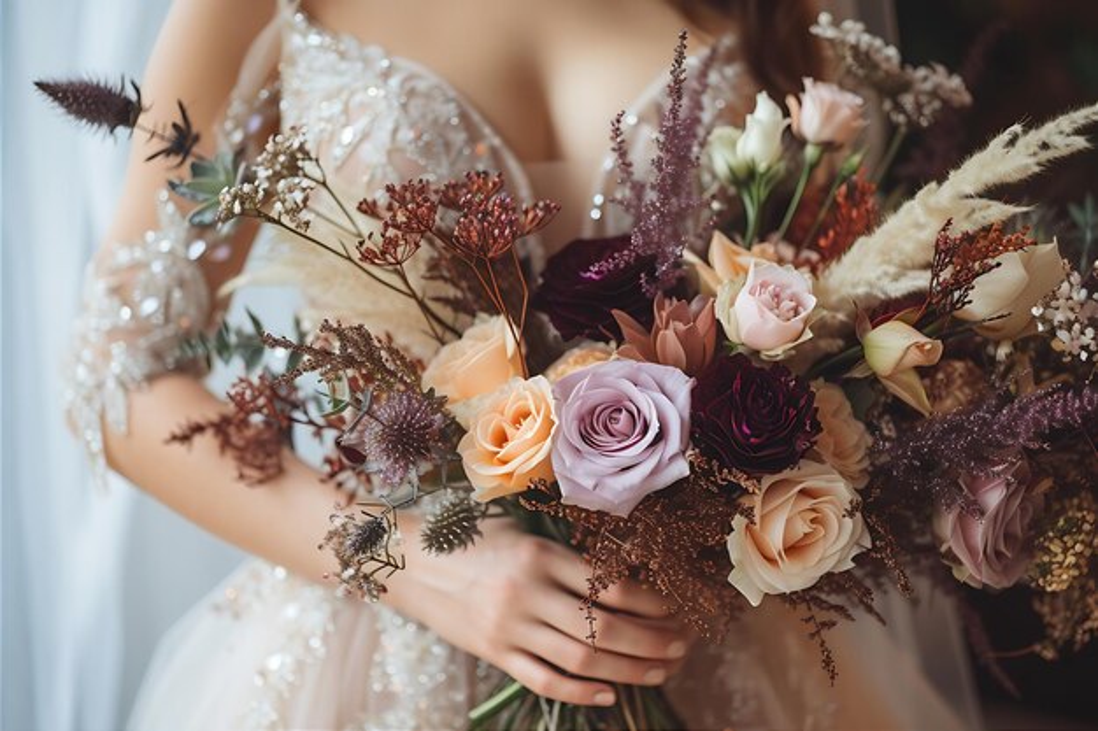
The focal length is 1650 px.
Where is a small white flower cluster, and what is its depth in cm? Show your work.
Position in the image: (893, 74)
Edge pixels: (816, 23), (967, 106)
Apparent size = √((967 - 816)² + (106 - 23)²) = 172 px
Actual size ≈ 10.2 cm
Depth = focal length · actual size / apparent size = 1650 · 10.2 / 172 = 97.8 cm
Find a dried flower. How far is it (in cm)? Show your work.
Position in the image: (670, 183)
Edge pixels: (632, 312), (684, 32)
Apparent size = √((684 - 632)² + (312 - 32)²) = 285 px
Actual size ≈ 13.8 cm
Depth = focal length · actual size / apparent size = 1650 · 13.8 / 285 = 79.9 cm
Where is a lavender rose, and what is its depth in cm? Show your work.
Position in the image: (620, 433)
Edge pixels: (581, 505), (658, 365)
Apparent size = √((658 - 581)² + (505 - 365)²) = 160 px
Actual size ≈ 7.2 cm
Depth = focal length · actual size / apparent size = 1650 · 7.2 / 160 = 74.2 cm
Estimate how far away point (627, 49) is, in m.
1.060
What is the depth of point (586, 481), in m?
0.732
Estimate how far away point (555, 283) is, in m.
0.814
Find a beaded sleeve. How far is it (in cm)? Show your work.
Position in the image: (132, 326)
Edge pixels: (93, 477), (181, 218)
Apparent size = √((181 - 93)² + (477 - 218)²) = 274 px
Actual size ≈ 16.1 cm
Depth = focal length · actual size / apparent size = 1650 · 16.1 / 274 = 97.0 cm
